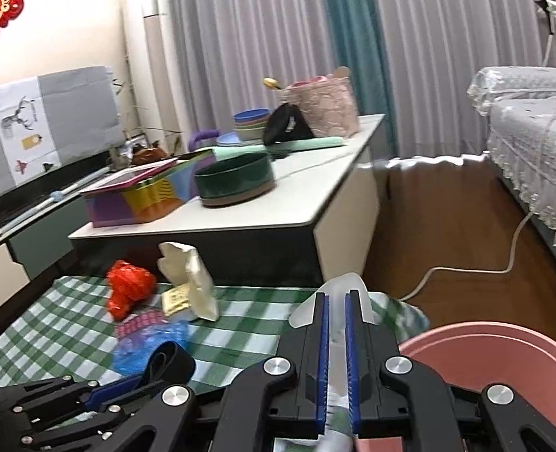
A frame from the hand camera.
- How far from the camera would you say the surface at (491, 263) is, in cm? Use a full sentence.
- Looking through the camera, the surface at (491, 263) is about 83.0 cm away.
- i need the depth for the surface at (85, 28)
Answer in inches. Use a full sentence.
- The z-distance from the camera to the surface at (85, 28) is 63.8 in.
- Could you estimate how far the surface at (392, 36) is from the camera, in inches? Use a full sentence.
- The range from the camera to the surface at (392, 36) is 68.7 in.
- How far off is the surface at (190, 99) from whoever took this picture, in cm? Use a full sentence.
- The distance from the camera to the surface at (190, 99) is 235.6 cm.
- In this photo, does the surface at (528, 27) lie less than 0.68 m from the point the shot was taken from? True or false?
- False.
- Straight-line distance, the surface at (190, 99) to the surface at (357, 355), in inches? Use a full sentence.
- The direct distance between the surface at (190, 99) and the surface at (357, 355) works out to 101.9 in.
